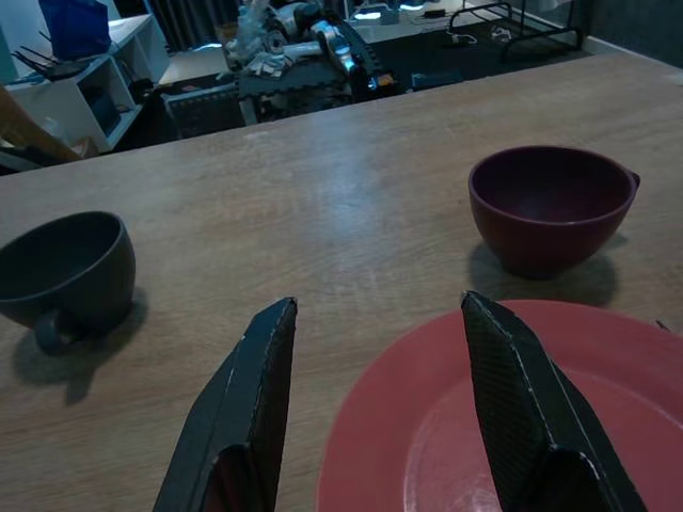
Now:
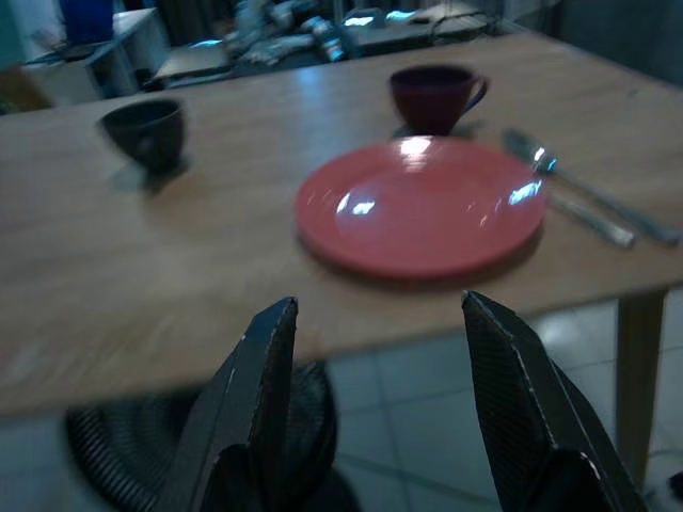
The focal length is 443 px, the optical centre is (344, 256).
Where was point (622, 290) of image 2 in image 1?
out of view
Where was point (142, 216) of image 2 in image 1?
[34, 483]
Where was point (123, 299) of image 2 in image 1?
out of view
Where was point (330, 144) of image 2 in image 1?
[370, 293]
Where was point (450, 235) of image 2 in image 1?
out of view
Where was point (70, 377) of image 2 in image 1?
out of view
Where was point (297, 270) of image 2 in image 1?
out of view
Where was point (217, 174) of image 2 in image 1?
[180, 362]
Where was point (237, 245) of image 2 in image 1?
out of view
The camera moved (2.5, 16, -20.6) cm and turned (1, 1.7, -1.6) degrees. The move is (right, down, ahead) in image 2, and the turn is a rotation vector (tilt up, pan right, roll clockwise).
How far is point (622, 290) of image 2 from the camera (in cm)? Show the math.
Same point in image 1: out of view, so can't triangulate
Depth by eye ≈ 27.7 cm
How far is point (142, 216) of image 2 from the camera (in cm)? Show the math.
Same point in image 1: (34, 483)
Lens distortion: small
Corrected for the turn = (34, 483) rotated by (-1, -1.7, 1.6) degrees = (4, 489)
Disparity in y = 489 − 216 = 273 px
Pixels from centre = 489 − 256 = 233 px
Depth = (focal length × move down − pixels from centre × move ahead) / disparity = (443 × 16 − 233 × (-20.6)) / 273 = (7088 − (-4799.8)) / 273 = 11887.8 / 273 = 43.5 cm
